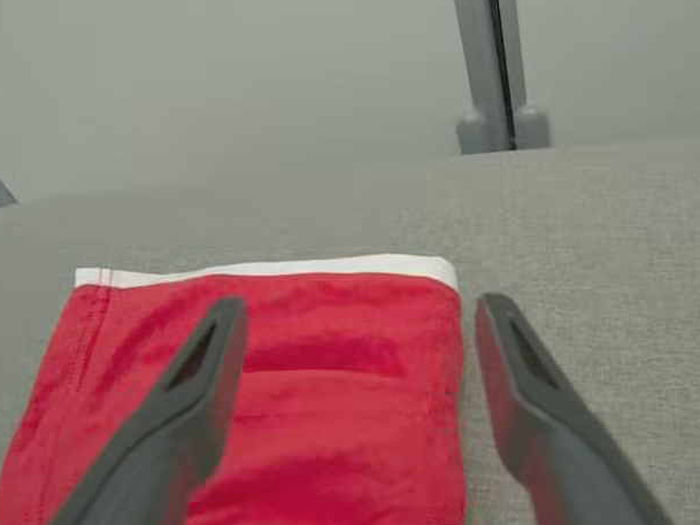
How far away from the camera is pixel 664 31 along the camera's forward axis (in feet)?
1.940

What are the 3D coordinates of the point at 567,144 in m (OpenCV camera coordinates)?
(0.273, -0.150, 0.709)

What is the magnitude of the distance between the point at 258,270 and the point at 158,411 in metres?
0.177

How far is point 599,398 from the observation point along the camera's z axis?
21.4 cm

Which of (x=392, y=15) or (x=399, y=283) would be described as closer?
(x=399, y=283)

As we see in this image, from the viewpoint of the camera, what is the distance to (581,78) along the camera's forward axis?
654mm

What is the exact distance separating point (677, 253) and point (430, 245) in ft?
0.405

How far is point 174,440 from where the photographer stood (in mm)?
75

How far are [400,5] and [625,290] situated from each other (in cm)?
52.4

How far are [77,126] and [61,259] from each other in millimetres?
610

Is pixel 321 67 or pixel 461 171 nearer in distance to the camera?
pixel 461 171

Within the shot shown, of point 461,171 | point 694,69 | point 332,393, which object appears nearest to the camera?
point 332,393

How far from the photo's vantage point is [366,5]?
67.8 cm

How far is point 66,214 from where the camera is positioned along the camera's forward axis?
569 millimetres

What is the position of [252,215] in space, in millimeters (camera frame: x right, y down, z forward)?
(-73, -36, 425)

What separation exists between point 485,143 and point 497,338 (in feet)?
2.191

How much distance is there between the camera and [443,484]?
18.4cm

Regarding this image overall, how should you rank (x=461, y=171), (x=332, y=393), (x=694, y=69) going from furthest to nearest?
(x=694, y=69) → (x=461, y=171) → (x=332, y=393)

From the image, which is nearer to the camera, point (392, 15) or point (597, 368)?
point (597, 368)

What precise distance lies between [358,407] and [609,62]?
58.8 cm

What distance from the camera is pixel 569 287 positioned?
26.4cm

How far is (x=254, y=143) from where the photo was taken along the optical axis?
87.2cm

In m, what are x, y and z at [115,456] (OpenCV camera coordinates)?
(-0.030, 0.025, 0.072)
